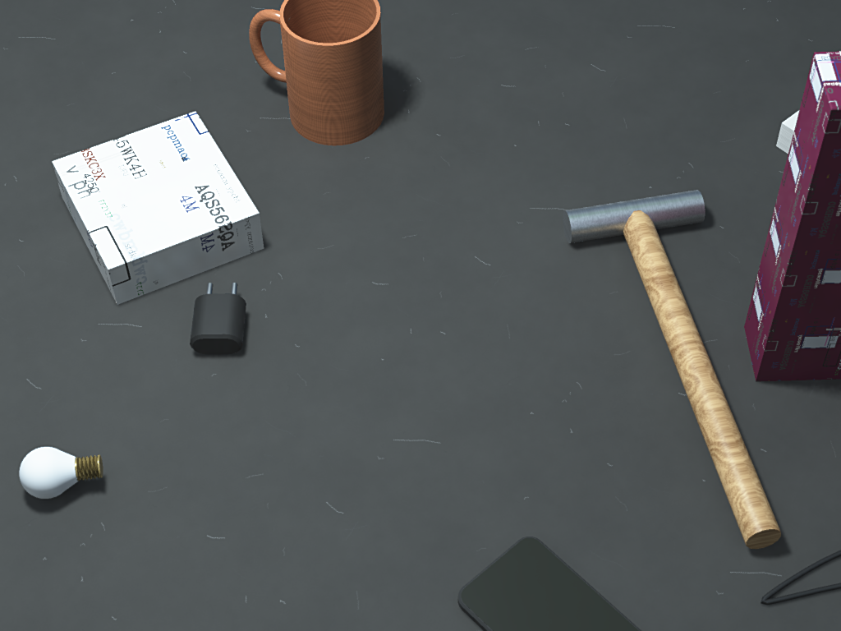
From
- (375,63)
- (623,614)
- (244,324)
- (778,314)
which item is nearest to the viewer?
(623,614)

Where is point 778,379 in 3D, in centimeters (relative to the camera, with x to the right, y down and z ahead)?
(26.5, 4.8, 109.8)

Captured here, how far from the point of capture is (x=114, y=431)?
107.7cm

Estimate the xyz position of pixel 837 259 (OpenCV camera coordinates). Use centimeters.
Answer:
(27.9, -3.8, 99.4)

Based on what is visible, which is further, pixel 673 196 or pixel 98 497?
pixel 673 196

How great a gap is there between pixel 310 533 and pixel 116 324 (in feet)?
0.801

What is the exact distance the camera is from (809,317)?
1042 millimetres

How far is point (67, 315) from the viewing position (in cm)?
114.6

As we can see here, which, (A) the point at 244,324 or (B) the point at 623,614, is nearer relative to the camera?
(B) the point at 623,614

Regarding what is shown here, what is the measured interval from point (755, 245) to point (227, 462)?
45.5 cm

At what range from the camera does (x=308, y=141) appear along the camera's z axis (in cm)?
126.5

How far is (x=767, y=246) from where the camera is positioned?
41.45 inches

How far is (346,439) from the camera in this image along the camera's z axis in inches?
42.14

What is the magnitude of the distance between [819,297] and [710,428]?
11.8cm

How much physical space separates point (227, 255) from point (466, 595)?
352 millimetres

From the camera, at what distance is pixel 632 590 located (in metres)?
0.991

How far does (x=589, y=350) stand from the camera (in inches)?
44.09
